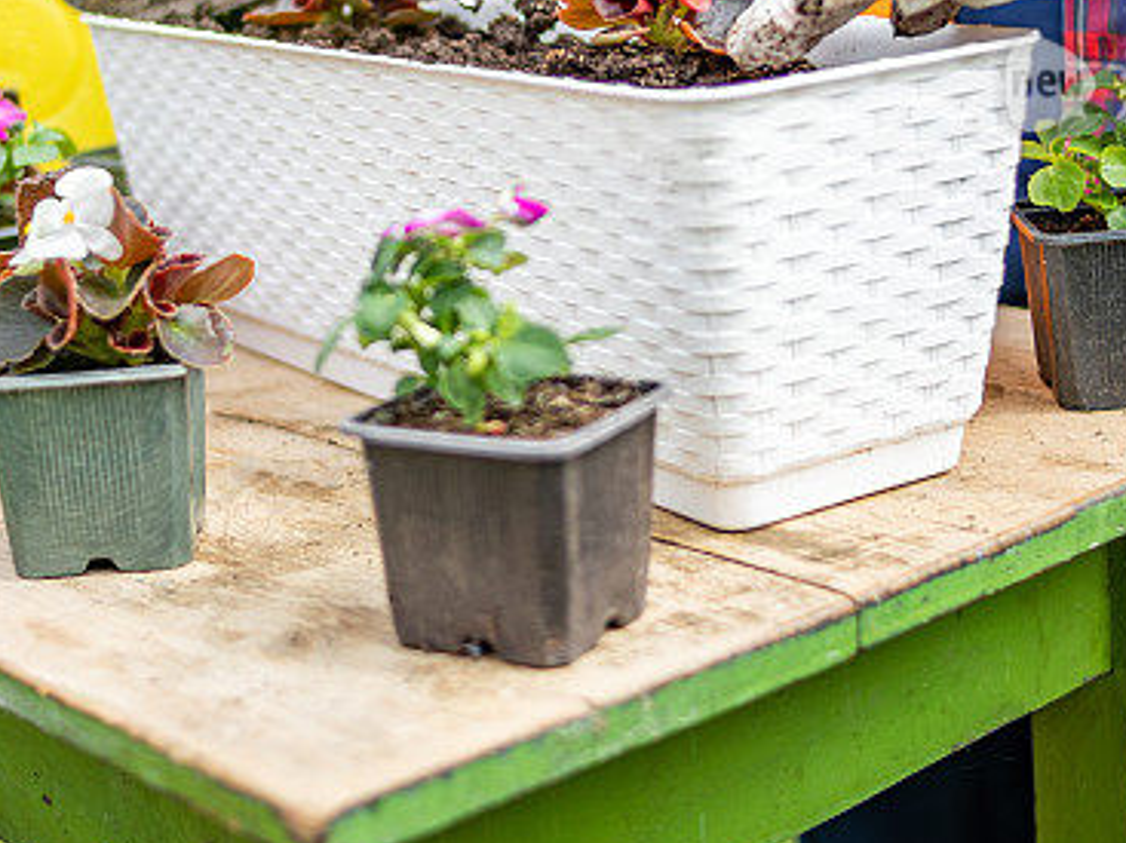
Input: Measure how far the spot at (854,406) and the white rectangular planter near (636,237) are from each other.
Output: About 12 centimeters.
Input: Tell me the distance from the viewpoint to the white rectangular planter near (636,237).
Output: Approximately 123 centimeters.
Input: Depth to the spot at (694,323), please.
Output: Approximately 122 centimeters.
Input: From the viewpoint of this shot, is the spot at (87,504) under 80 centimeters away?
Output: No.
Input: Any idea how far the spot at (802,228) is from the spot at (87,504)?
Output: approx 31 centimeters
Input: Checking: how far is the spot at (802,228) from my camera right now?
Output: Roughly 122 centimeters.
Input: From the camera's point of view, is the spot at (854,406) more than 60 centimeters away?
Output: Yes.
